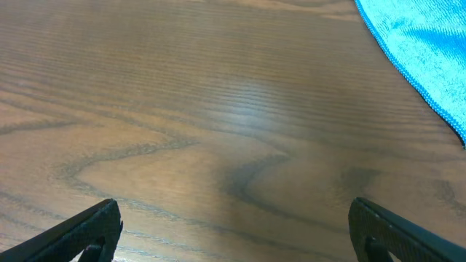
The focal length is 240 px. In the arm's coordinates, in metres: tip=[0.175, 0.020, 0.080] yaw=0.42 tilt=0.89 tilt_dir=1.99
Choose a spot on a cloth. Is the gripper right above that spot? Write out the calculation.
Cloth: at (416, 26)
Spot straight below the gripper: (229, 230)
Gap right in the image ≈ 0.205 m
Gap up in the image ≈ 0.209 m
Image right, in the arm's axes = (cos(yaw), sin(yaw)) = (cos(0.42), sin(0.42)) = (0.913, 0.408)
Image up, in the arm's axes = (-sin(yaw), cos(yaw)) = (-0.408, 0.913)
Move = gap right × image right + gap up × image up = 0.205 × (0.913, 0.408) + 0.209 × (-0.408, 0.913) = (0.102, 0.274) m
Target = tip + move = (0.175, 0.020) + (0.102, 0.274) = (0.277, 0.294) m
Distance to move = √(0.102² + 0.274²) = 0.292 m
Lined up (within 0.02 m)? 0.292 ≥ 0.02, so no
